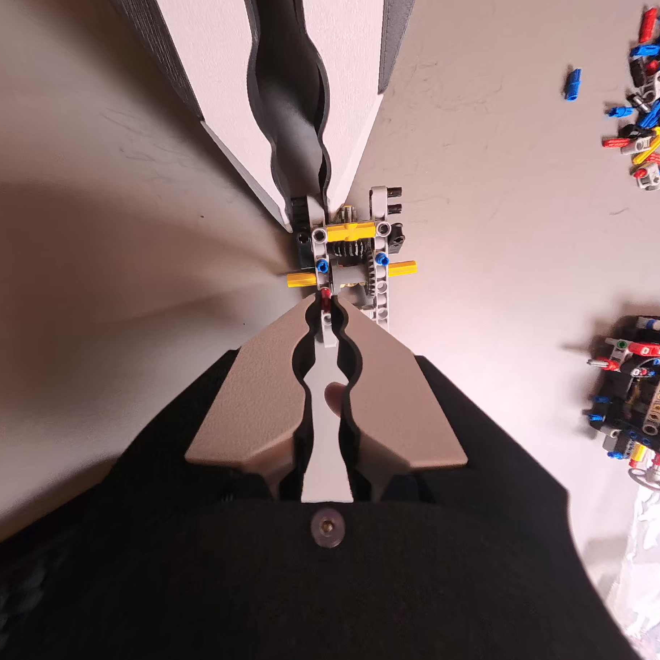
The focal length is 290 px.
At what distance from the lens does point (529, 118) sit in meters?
0.17

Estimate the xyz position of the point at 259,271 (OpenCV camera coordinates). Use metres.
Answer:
(-0.041, -0.033, 0.167)

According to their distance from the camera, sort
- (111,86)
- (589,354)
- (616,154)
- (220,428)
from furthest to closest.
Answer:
(589,354) > (616,154) > (111,86) > (220,428)

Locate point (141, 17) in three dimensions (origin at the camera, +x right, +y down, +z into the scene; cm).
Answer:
(-5.5, -9.1, 8.3)

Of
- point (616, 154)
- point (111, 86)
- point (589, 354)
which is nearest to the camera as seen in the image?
point (111, 86)

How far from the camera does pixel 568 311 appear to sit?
0.21 meters

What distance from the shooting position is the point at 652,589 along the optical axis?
0.27 m

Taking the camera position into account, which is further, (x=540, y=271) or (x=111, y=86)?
(x=540, y=271)

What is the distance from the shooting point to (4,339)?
15.0cm

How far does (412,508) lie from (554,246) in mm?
222

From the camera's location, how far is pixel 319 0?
0.08 metres

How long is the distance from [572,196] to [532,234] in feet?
0.12

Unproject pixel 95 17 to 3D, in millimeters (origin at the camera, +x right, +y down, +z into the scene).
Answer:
(-105, -139, 127)

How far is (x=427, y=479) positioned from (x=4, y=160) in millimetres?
215

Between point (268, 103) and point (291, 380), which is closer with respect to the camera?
point (291, 380)

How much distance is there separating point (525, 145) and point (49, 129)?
0.843ft

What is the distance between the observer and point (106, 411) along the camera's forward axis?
0.553ft

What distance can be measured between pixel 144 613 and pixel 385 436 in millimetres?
50

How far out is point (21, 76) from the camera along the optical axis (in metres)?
0.13

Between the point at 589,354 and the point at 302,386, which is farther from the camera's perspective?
the point at 589,354

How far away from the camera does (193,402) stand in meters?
0.08

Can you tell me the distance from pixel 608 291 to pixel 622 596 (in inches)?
10.92

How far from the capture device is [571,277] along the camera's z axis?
209 mm
